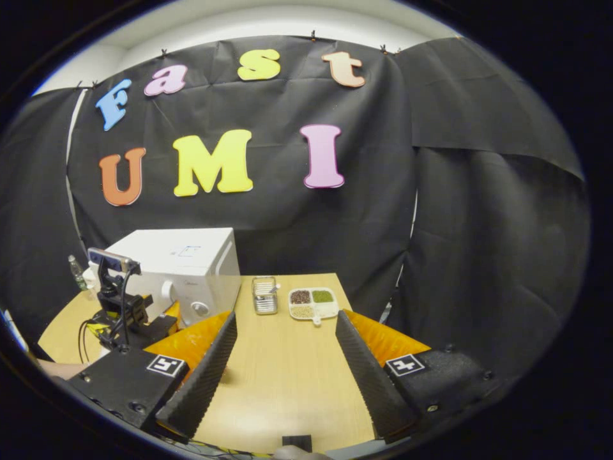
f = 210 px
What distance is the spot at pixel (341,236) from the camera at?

It's 885 mm away.

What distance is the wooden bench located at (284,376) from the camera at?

It's 359 mm away.

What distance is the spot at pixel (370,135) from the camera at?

It's 761 mm away.

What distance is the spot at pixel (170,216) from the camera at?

It's 783 mm away.

